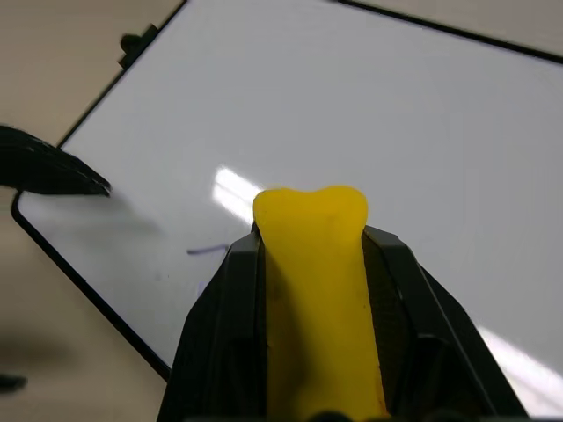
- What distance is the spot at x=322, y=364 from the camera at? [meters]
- Approximately 0.082 m.
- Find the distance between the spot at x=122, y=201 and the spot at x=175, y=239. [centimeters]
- Best guess: 3.7 cm.
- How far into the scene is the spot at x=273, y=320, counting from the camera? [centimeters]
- The camera is 8.7 cm from the spot at x=273, y=320.
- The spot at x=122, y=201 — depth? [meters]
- About 0.168 m from the camera.
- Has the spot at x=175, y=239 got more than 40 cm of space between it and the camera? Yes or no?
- no
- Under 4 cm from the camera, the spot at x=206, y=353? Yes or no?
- no
